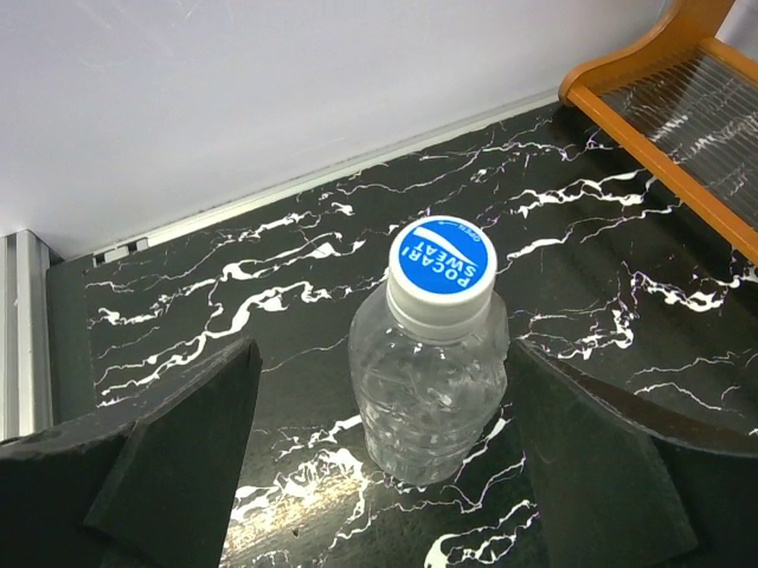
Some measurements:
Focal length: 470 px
Prompt: my fingertips and the white cap, less than 9 centimeters apart? True or false?
Response: true

Prompt: Figure out whether the bottle lies left or right of the hand.
Response: right

